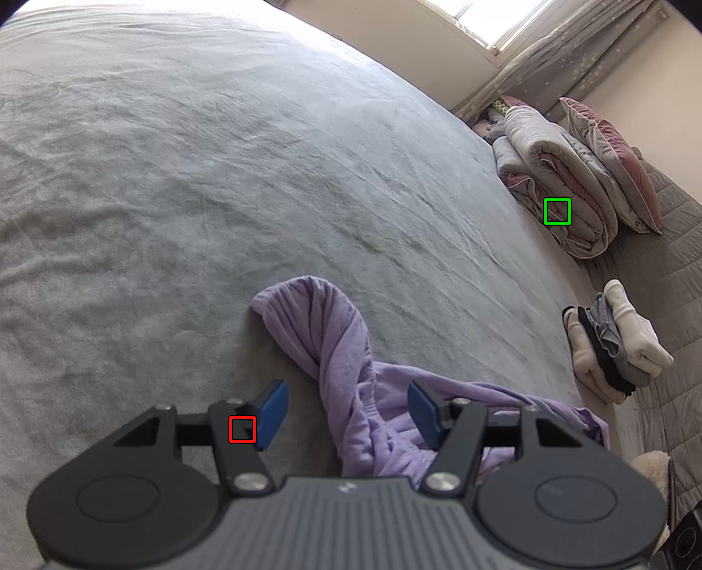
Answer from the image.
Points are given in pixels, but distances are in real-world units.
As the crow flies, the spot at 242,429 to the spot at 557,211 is 1188 millimetres.
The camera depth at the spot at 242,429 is 83 millimetres.
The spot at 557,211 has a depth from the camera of 924 millimetres.
